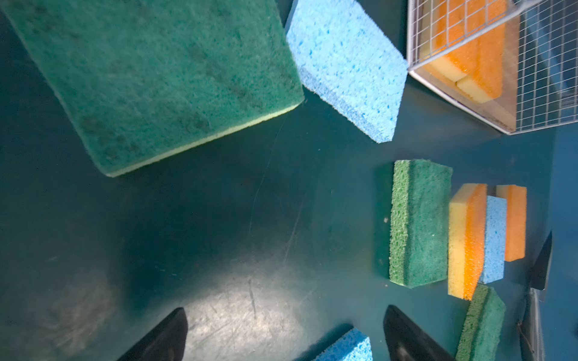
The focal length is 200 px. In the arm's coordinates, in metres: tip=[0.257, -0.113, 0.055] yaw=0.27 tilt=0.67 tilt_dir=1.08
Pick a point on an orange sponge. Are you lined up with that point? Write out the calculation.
Orange sponge: at (510, 192)
Going straight down, the gripper lands at: (254, 272)
Error right in the picture ≈ 0.412 m
Error up in the picture ≈ 0.047 m
Picture right, in the arm's axes = (cos(yaw), sin(yaw)) = (cos(0.27), sin(0.27)) = (0.964, 0.267)
Picture up, in the arm's axes = (-sin(yaw), cos(yaw)) = (-0.267, 0.964)
Move = error right · picture right + error up · picture up = 0.412 · (0.964, 0.267) + 0.047 · (-0.267, 0.964) = (0.385, 0.155) m
New position = tip + move = (0.257, -0.113) + (0.385, 0.155) = (0.642, 0.042) m
Distance to move = √(0.385² + 0.155²) = 0.415 m
Lined up (within 0.02 m)? 0.415 ≥ 0.02, so no
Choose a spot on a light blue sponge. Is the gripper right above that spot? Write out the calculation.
Light blue sponge: at (352, 66)
Going straight down, the gripper lands at: (254, 272)
Error right in the picture ≈ 0.072 m
Error up in the picture ≈ 0.137 m
Picture right, in the arm's axes = (cos(yaw), sin(yaw)) = (cos(0.27), sin(0.27)) = (0.964, 0.267)
Picture up, in the arm's axes = (-sin(yaw), cos(yaw)) = (-0.267, 0.964)
Move = error right · picture right + error up · picture up = 0.072 · (0.964, 0.267) + 0.137 · (-0.267, 0.964) = (0.033, 0.151) m
New position = tip + move = (0.257, -0.113) + (0.033, 0.151) = (0.290, 0.038) m
Distance to move = √(0.033² + 0.151²) = 0.155 m
Lined up (within 0.02 m)? 0.155 ≥ 0.02, so no
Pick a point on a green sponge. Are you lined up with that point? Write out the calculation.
Green sponge: at (163, 74)
Going straight down, the gripper lands at: (254, 272)
Error right in the picture ≈ -0.049 m
Error up in the picture ≈ 0.100 m
Picture right, in the arm's axes = (cos(yaw), sin(yaw)) = (cos(0.27), sin(0.27)) = (0.964, 0.267)
Picture up, in the arm's axes = (-sin(yaw), cos(yaw)) = (-0.267, 0.964)
Move = error right · picture right + error up · picture up = -0.049 · (0.964, 0.267) + 0.100 · (-0.267, 0.964) = (-0.074, 0.083) m
New position = tip + move = (0.257, -0.113) + (-0.074, 0.083) = (0.183, -0.030) m
Distance to move = √((-0.074)² + 0.083²) = 0.111 m
Lined up (within 0.02 m)? 0.111 ≥ 0.02, so no
